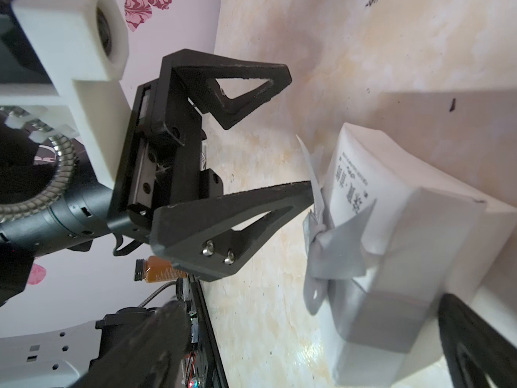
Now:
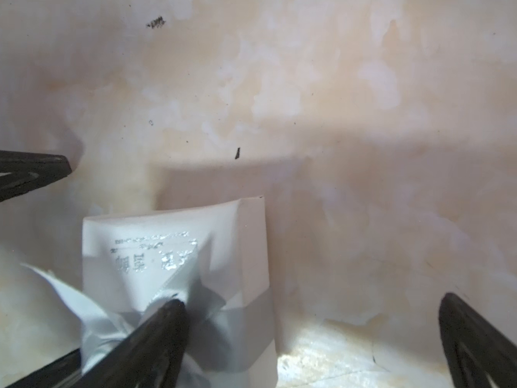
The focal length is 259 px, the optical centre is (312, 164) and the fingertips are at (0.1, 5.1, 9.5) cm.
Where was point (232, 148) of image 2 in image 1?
[447, 99]
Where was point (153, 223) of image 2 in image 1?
[360, 153]
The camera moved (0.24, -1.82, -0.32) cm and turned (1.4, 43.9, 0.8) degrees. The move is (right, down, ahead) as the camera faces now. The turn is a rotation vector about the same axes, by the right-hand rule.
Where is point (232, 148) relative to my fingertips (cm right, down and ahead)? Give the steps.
Match in image 1: (447, 99)
Lens distortion: small, but non-square pixels can throw off triangulation
Estimated depth ≈ 14.3 cm
Right of the camera = (x - centre x) * depth / focal length = (232 - 312) * 14.3 / 259 = -4.4 cm
Down from the camera = (y - centre y) * depth / focal length = (148 - 164) * 14.3 / 259 = -0.9 cm
Offset = (right, down, depth) - fingertips = (-4.4, -0.9, 14.3) - (0.1, 5.1, 9.5) = (-4.5, -6.0, 4.8) cm
Would the fingertips close on that exact spot? no
